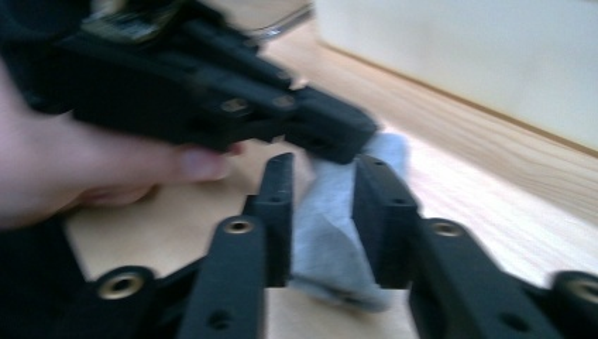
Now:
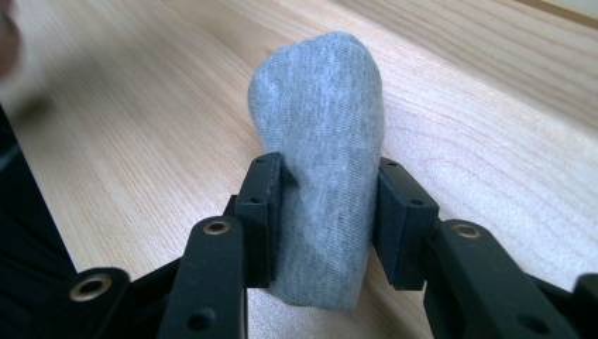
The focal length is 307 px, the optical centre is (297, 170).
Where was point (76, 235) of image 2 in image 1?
[92, 248]
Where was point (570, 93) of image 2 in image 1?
[478, 151]
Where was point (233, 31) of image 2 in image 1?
hidden
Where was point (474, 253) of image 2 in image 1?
on the gripper
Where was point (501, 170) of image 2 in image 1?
[438, 197]
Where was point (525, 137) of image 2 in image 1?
[452, 177]
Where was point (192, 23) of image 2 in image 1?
hidden
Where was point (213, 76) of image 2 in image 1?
hidden
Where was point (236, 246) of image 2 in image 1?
on the gripper
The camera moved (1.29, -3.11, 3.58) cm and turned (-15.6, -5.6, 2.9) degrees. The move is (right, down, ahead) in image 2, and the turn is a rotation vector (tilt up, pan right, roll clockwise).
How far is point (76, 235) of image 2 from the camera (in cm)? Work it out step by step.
Match in image 1: (92, 248)
Lens distortion: small
Without the rotation = (92, 248) rotated by (15.6, 5.6, -2.9) degrees = (140, 169)
Shift in y = 169 − 235 = -66 px
Pixels from centre = 169 − 170 = -1 px
Depth = (focal length × move down − pixels from centre × move ahead) / shift = (307 × (-3.11) − (-1) × 3.58) / (-66) = (-954.77 − (-3.58)) / (-66) = -951.19 / (-66) = 14.4 cm
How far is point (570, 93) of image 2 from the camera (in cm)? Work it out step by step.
Match in image 1: (478, 151)
Lens distortion: small
Without the rotation = (478, 151) rotated by (15.6, 5.6, -2.9) degrees = (531, 47)
Shift in y = 47 − 93 = -46 px
Pixels from centre = 47 − 170 = -123 px
Depth = (focal length × move down − pixels from centre × move ahead) / shift = (307 × (-3.11) − (-123) × 3.58) / (-46) = (-954.77 − (-440.34)) / (-46) = -514.43 / (-46) = 11.2 cm
